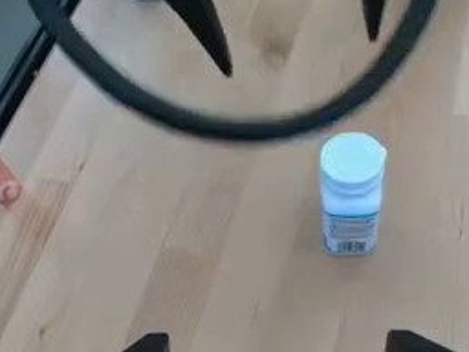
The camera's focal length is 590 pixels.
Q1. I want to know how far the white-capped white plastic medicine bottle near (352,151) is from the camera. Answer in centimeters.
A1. 36.5

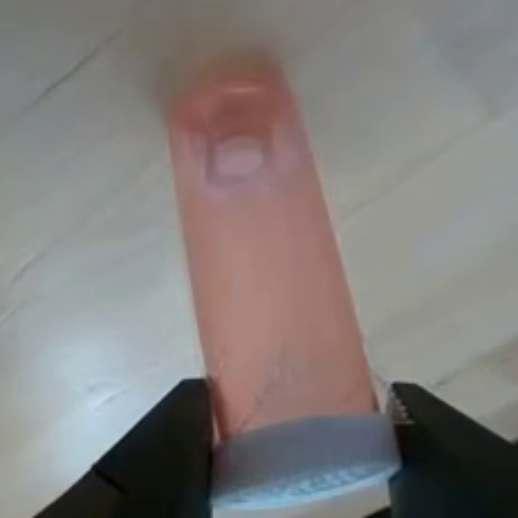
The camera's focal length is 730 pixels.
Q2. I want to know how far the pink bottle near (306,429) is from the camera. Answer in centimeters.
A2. 8.6

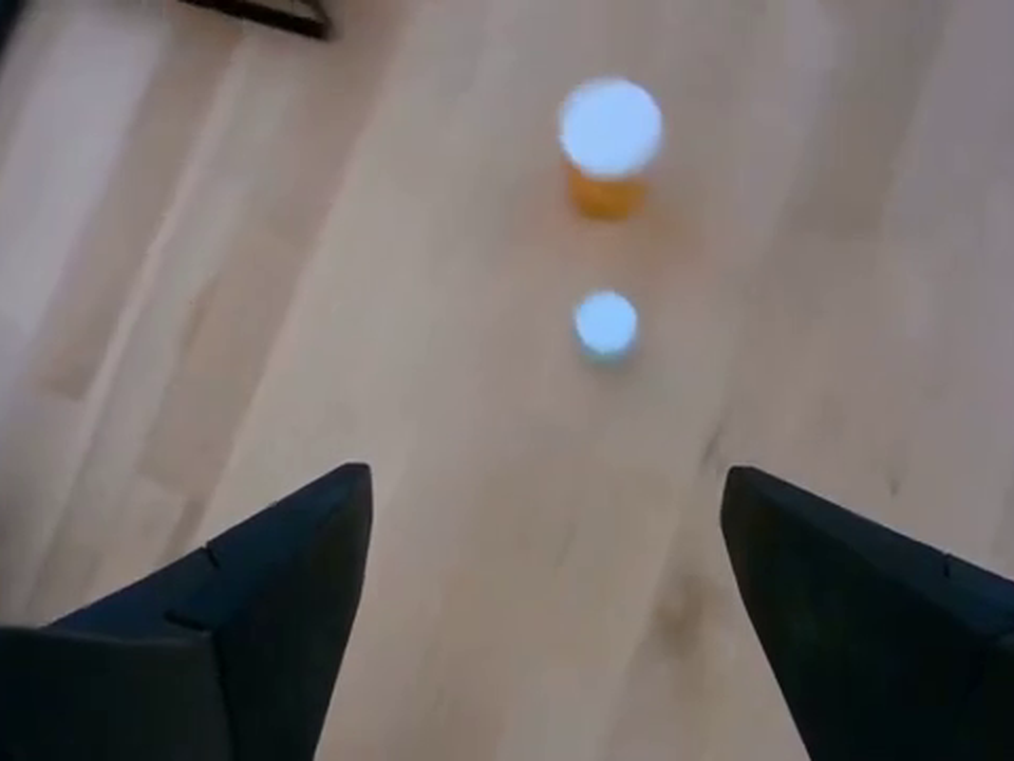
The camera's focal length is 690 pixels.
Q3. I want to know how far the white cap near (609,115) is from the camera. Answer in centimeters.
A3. 30.6

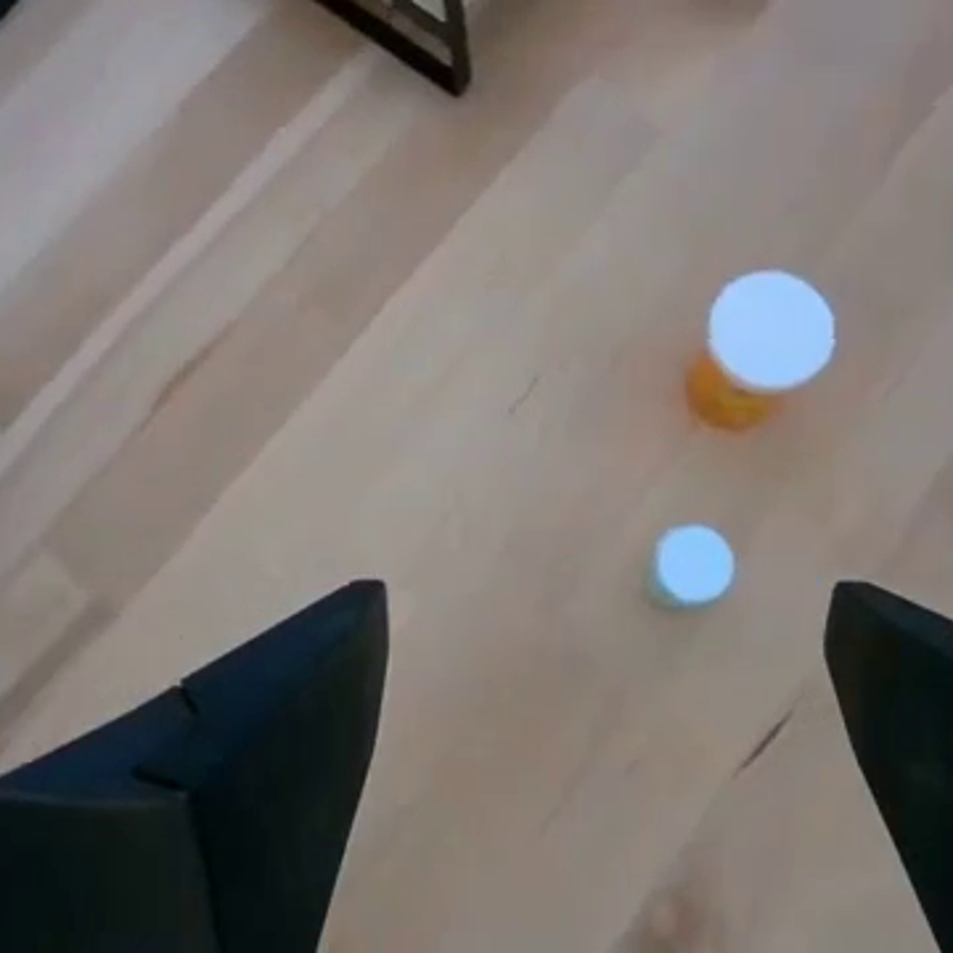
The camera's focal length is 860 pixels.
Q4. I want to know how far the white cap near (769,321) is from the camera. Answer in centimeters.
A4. 30.8

